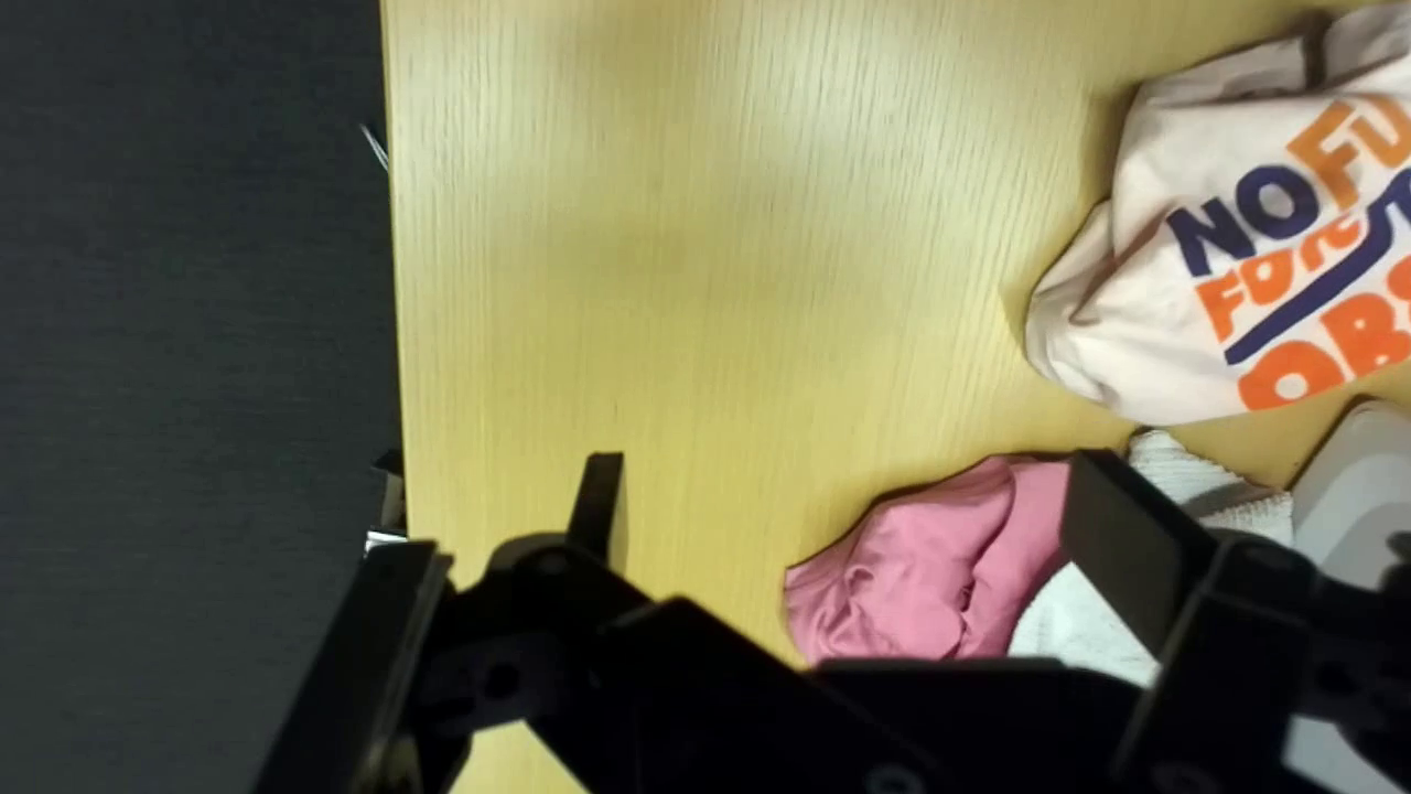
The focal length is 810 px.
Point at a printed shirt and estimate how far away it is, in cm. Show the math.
Location: (1245, 265)
Edges: (1216, 56), (1216, 418)
Size in pixels = 418 − 56 = 362 px
True size ≈ 19.0 cm
Depth = focal length × true size / size in pixels = 810 × 19.0 / 362 = 42.5 cm
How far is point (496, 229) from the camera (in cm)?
42.6
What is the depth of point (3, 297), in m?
1.28
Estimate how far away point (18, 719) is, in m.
1.56
